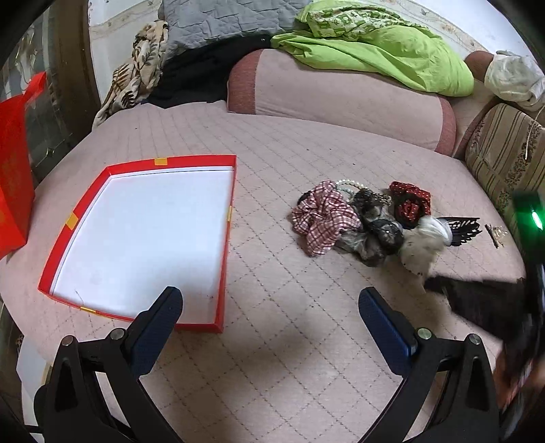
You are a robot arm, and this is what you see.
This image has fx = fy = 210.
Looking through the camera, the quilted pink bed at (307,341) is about 171 millimeters away.
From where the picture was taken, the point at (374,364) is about 153 millimeters away.
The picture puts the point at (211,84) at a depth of 554 millimeters.
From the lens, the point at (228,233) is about 237 millimeters away.
